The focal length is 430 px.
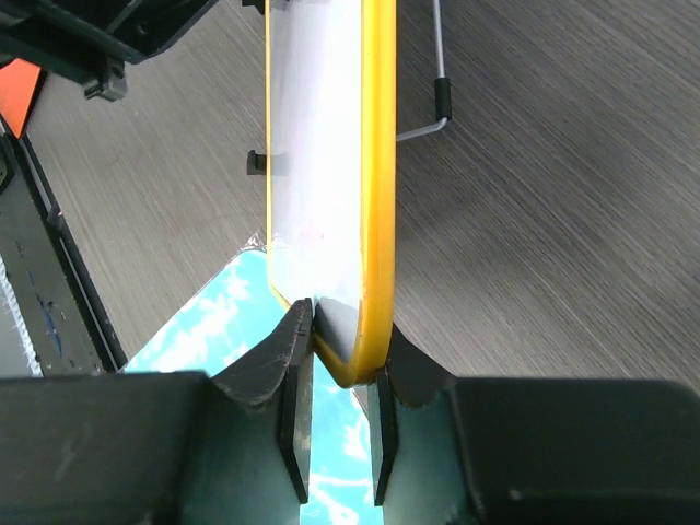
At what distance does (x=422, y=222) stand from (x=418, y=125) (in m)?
0.071

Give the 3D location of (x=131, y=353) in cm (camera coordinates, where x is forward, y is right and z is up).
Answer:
(46.0, -23.8, -9.9)

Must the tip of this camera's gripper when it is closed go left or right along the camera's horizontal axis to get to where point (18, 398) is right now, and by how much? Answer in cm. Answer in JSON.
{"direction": "left", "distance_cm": 2.4}

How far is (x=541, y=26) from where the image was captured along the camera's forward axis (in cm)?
27.2

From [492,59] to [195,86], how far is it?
288 millimetres

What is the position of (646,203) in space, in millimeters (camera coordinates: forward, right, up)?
(244, 170, 33)

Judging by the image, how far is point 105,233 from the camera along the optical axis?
0.488 meters

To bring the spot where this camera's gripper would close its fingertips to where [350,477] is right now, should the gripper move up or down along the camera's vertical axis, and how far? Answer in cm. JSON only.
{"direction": "down", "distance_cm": 14.8}

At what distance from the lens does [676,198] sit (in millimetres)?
237

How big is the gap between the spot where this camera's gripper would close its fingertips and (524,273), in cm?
16.9

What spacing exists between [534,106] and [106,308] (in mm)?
473

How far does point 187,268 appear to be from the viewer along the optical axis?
0.421 meters

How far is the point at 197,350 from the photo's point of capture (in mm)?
408

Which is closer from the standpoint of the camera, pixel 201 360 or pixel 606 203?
pixel 606 203

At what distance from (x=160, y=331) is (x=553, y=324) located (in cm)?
36.4

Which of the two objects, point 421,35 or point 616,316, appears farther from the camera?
point 421,35

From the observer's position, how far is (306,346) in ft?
0.334

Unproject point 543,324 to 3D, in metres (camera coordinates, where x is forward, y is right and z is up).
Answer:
(0.268, 0.120, -0.039)

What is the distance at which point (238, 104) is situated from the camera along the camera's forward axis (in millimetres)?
395

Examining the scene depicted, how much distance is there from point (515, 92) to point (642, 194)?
0.328ft

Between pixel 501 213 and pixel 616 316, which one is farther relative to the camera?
pixel 501 213

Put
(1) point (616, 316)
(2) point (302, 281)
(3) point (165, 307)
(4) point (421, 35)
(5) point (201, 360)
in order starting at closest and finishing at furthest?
(2) point (302, 281) → (1) point (616, 316) → (4) point (421, 35) → (5) point (201, 360) → (3) point (165, 307)

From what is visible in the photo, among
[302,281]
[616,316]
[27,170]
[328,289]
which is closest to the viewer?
[328,289]

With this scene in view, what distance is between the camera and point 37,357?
0.543 meters

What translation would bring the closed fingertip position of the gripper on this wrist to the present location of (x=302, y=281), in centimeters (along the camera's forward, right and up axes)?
(1.7, -1.6, 1.0)

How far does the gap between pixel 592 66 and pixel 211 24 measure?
34.3 centimetres

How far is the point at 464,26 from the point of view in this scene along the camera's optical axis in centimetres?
29.6
